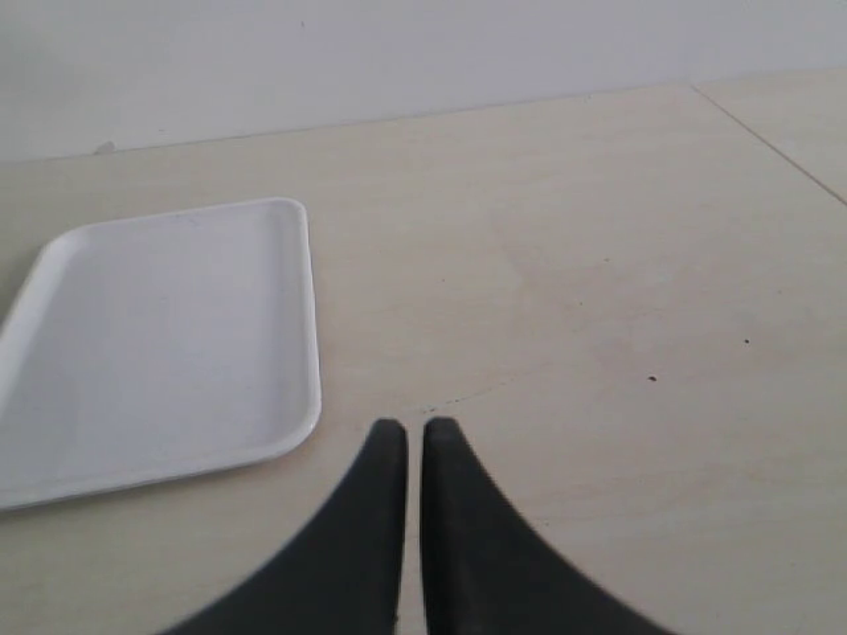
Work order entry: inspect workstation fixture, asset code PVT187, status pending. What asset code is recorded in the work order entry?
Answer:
The recorded asset code is PVT187.
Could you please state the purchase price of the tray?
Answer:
The purchase price of the tray cannot be determined from the photo.
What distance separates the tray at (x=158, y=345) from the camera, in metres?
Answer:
Around 0.397 meters.
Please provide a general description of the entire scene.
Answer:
A shallow white tray with rounded corners rests empty on the left side of a pale, wood-like surface, with a light wall behind it. The surface bears a few small dark marks, and two dark gripper fingers extend into view from the bottom edge. The remainder of the surface is largely clear.
